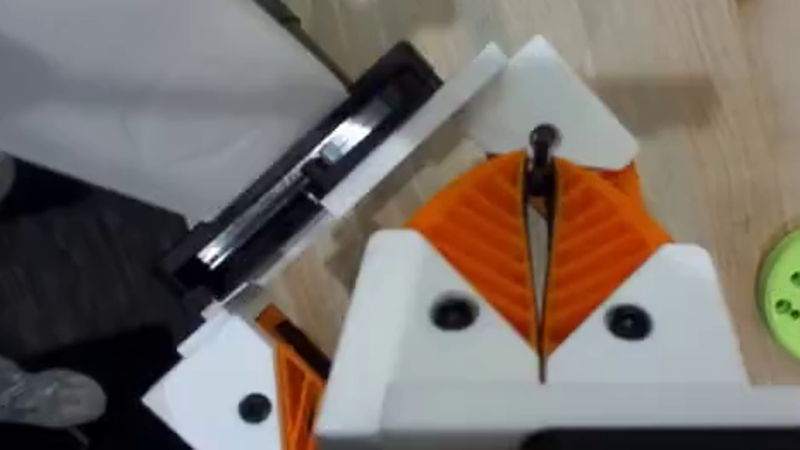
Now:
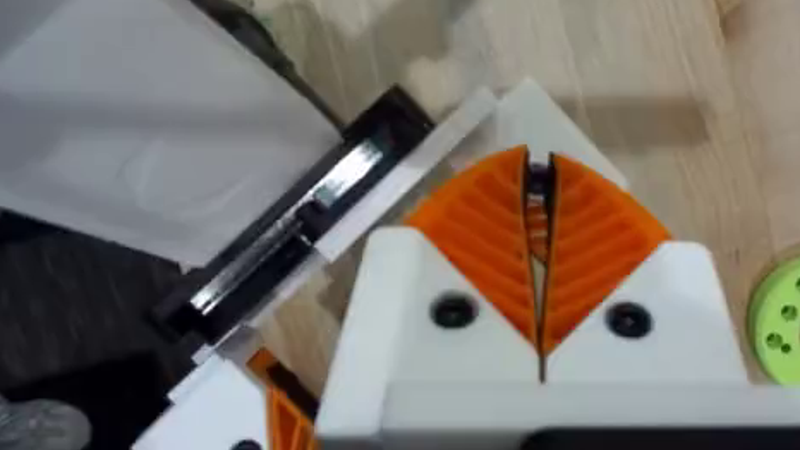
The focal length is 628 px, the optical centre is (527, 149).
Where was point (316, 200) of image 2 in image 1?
[323, 156]
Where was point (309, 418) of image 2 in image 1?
[317, 377]
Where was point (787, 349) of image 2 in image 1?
[796, 315]
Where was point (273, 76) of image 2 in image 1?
[278, 29]
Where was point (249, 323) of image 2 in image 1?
[257, 282]
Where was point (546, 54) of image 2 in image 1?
[556, 18]
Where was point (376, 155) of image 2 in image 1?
[384, 110]
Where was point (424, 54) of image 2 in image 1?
[431, 19]
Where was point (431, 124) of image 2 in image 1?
[439, 82]
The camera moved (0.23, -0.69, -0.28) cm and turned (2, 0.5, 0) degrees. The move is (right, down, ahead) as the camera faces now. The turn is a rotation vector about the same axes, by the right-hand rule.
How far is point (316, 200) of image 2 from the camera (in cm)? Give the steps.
Same point in image 1: (323, 156)
Lens distortion: small
Without the rotation = (323, 156) rotated by (-2, -0.5, 0) degrees = (317, 178)
Shift in y = 178 - 200 = -22 px
Pixels from centre = 178 - 149 = 29 px
Depth = (focal length × move down - pixels from centre × move ahead) / shift = (628 × (-0.69) - 29 × (-0.28)) / (-22) = (-433.32 - (-8.12)) / (-22) = -425.2 / (-22) = 19.3 cm
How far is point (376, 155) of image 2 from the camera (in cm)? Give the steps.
Same point in image 1: (384, 110)
Lens distortion: small
Without the rotation = (384, 110) rotated by (-2, -0.5, 0) degrees = (378, 132)
Shift in y = 132 - 155 = -23 px
Pixels from centre = 132 - 149 = -17 px
Depth = (focal length × move down - pixels from centre × move ahead) / shift = (628 × (-0.69) - (-17) × (-0.28)) / (-23) = (-433.32 - 4.76) / (-23) = -438.08 / (-23) = 19.0 cm
